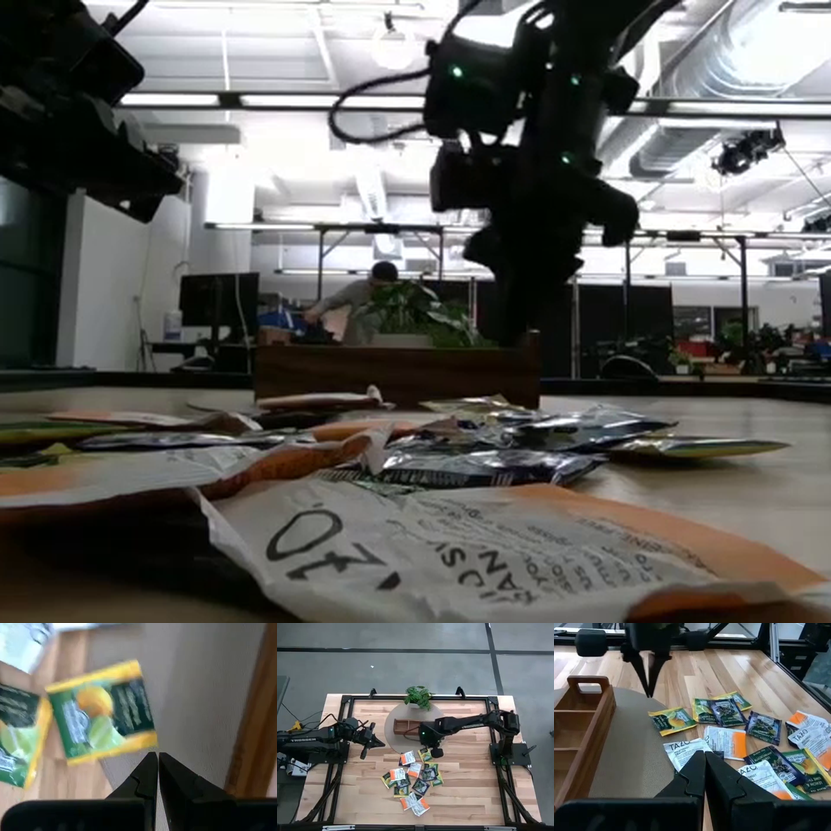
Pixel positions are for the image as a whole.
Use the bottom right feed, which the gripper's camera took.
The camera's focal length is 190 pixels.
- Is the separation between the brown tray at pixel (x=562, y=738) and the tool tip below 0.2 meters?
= No.
